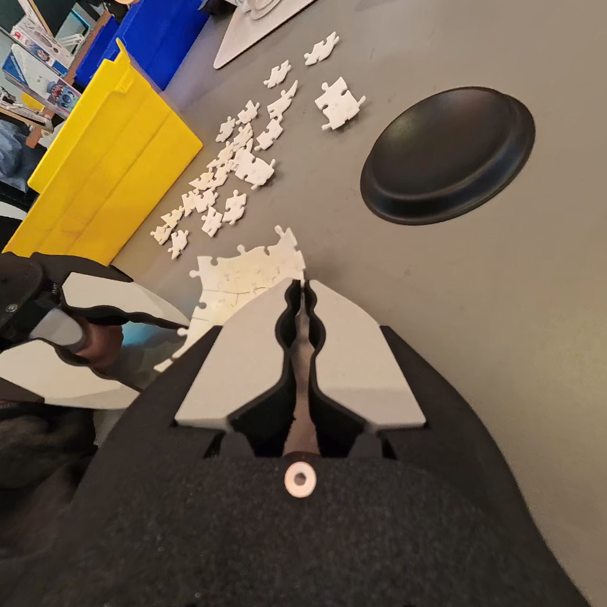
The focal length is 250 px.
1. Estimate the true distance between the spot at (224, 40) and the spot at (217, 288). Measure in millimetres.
about 497 millimeters
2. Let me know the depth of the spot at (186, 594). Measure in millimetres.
about 37 millimeters
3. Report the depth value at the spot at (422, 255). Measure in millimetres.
about 141 millimeters
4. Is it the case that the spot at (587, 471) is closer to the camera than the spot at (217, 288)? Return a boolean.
true
